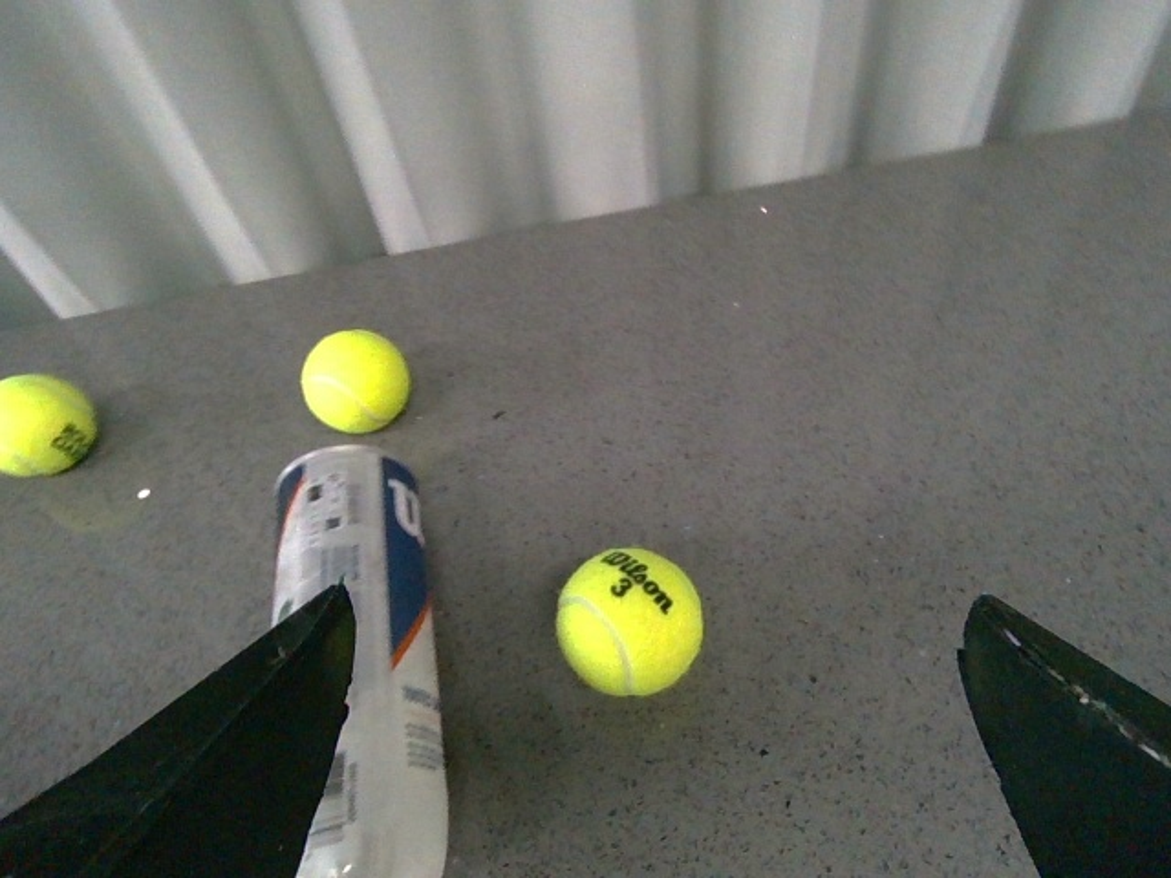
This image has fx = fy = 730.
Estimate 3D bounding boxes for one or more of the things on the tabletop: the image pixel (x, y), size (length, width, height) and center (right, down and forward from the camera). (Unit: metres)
yellow tennis ball: [628, 621]; [0.059, 0.059, 0.058]; [0.022, 0.091, 0.330] m

